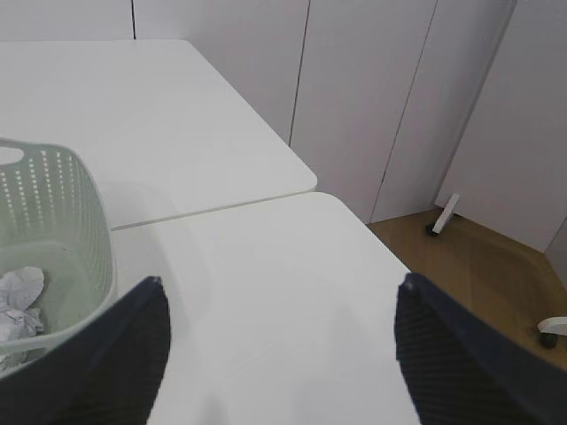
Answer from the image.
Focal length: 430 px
the basket seen at (54, 227) fingertip range (millimetres) ... 345
